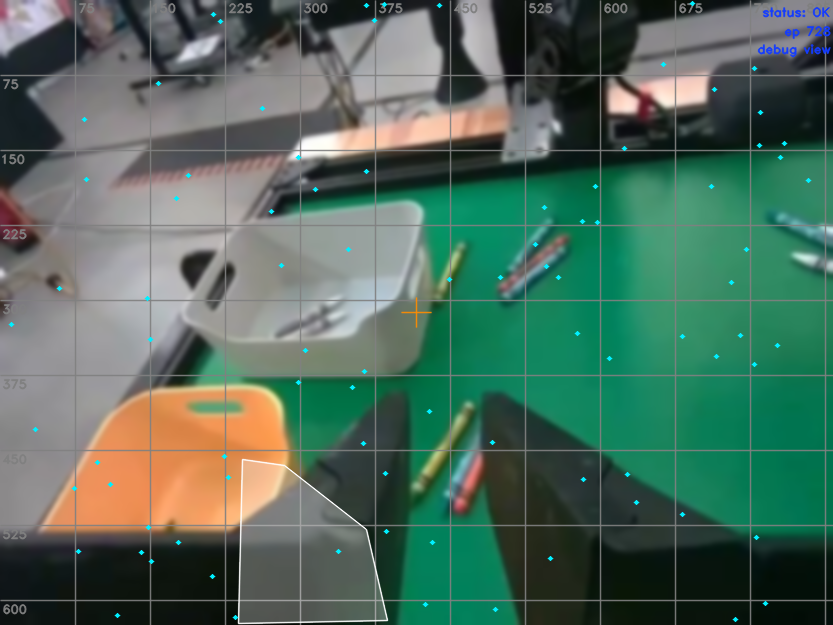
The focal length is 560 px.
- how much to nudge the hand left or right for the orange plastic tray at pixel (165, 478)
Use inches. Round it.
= left: 7
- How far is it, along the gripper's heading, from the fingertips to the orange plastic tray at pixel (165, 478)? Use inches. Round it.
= 11
